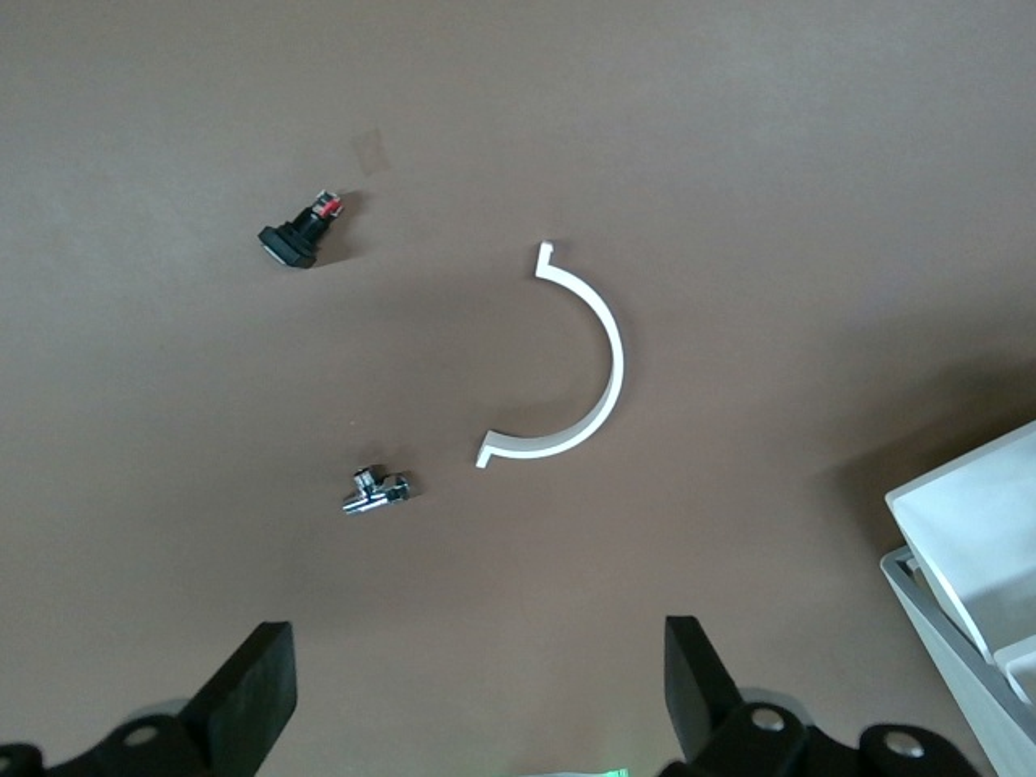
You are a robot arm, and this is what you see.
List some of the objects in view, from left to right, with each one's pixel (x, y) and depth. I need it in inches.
- silver metal fitting: [371, 492]; 21.8 in
- white curved plastic part: [497, 444]; 21.0 in
- white plastic bin: [968, 523]; 18.0 in
- white plastic bin: [1004, 726]; 16.9 in

